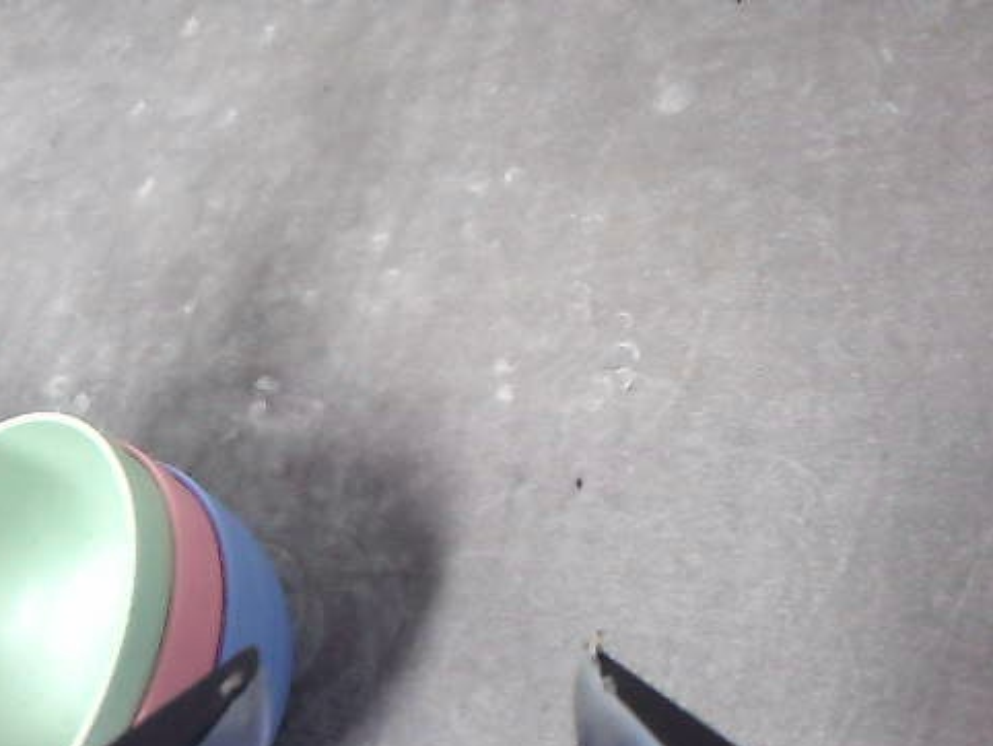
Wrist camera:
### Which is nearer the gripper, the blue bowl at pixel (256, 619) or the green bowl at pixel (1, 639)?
Comparing distances from the fingertips to the green bowl at pixel (1, 639) and to the blue bowl at pixel (256, 619), the shorter one belongs to the blue bowl.

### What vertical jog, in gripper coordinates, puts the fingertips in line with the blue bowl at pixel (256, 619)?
The up/down offset of the blue bowl at pixel (256, 619) from the tool axis, in gripper coordinates, is 3.0 inches down.

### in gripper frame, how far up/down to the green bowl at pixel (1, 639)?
The up/down move of the end effector in its own frame that lines it up with the green bowl at pixel (1, 639) is 4.1 inches down.

